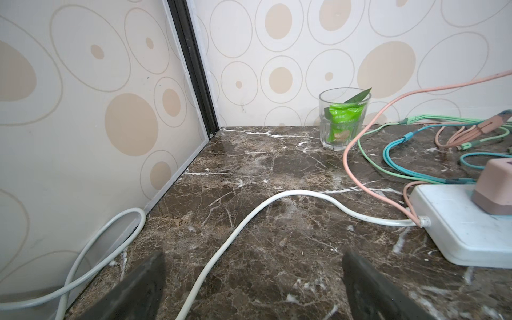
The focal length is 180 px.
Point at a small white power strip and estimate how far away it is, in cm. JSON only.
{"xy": [456, 232], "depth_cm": 16.6}
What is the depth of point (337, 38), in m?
0.374
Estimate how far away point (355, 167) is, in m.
0.299
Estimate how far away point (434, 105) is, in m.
0.392
